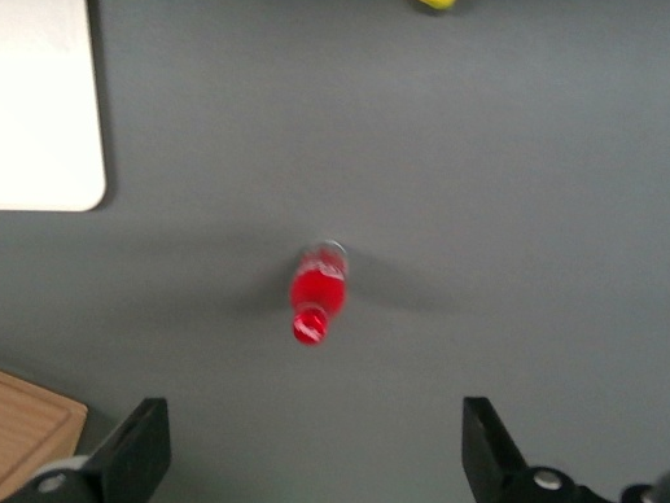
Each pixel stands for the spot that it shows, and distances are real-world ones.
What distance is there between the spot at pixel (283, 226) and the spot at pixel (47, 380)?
About 14.5in.

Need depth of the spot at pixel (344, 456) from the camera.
About 25.6in.

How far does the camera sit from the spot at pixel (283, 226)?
About 22.4in.

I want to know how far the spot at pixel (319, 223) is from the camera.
About 22.3in.

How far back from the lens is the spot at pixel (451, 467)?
About 25.5in.

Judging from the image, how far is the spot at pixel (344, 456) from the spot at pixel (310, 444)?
About 1.8in.

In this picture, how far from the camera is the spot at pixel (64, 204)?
About 22.4in.

